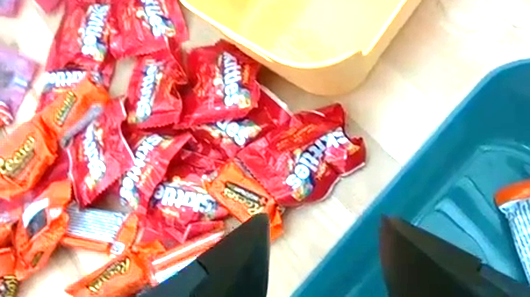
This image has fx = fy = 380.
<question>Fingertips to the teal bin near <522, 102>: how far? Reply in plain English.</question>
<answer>Straight-line range from the fingertips to the teal bin near <522, 102>: 15.2cm.</answer>
